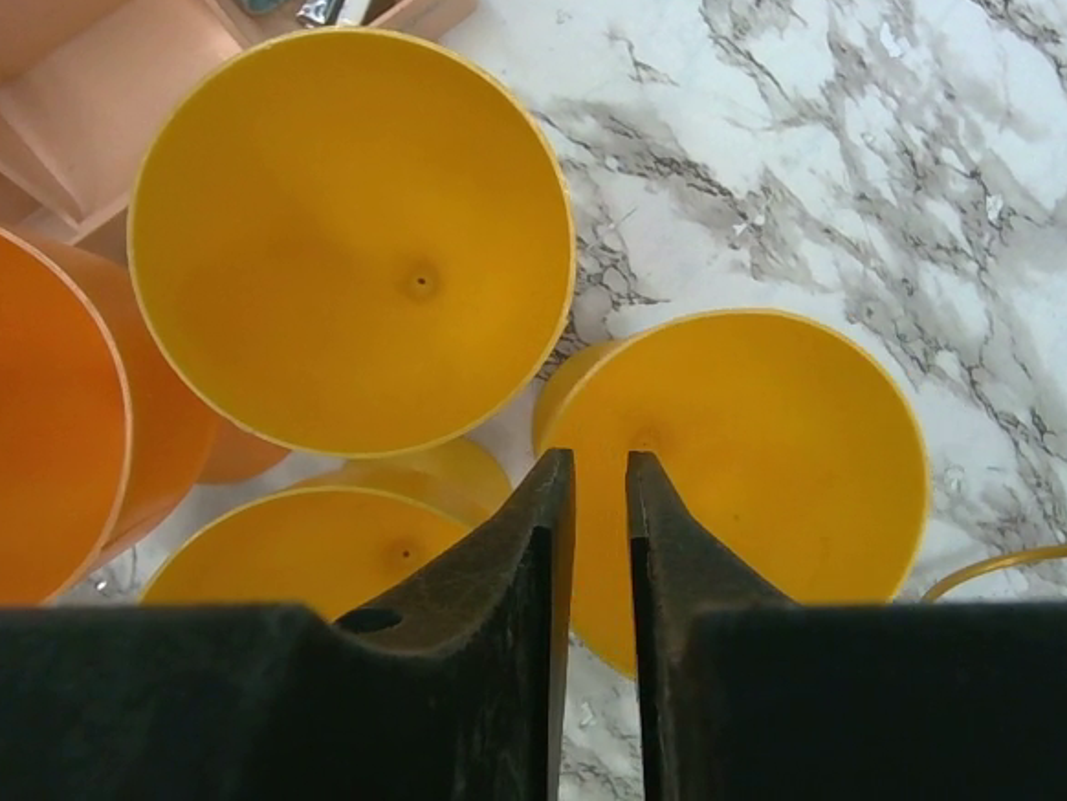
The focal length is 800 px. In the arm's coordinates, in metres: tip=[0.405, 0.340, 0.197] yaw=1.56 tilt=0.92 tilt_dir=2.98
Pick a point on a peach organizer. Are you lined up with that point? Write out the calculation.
Peach organizer: pixel (43, 30)
Going straight down, the gripper lands at: (545, 428)
Offset right in the image ≈ -0.163 m
Offset up in the image ≈ 0.133 m
Image right, in the arm's axes = (cos(yaw), sin(yaw)) = (cos(1.56), sin(1.56)) = (0.011, 1.000)
Image up, in the arm's axes = (-sin(yaw), cos(yaw)) = (-1.000, 0.011)
Move = offset right × image right + offset up × image up = -0.163 × (0.011, 1.000) + 0.133 × (-1.000, 0.011) = (-0.135, -0.162) m
Goal = tip + move = (0.405, 0.340) + (-0.135, -0.162) = (0.270, 0.178) m
Length of the move = √((-0.135)² + (-0.162)²) = 0.211 m
Lined up (within 0.02 m)? 0.211 ≥ 0.02, so no
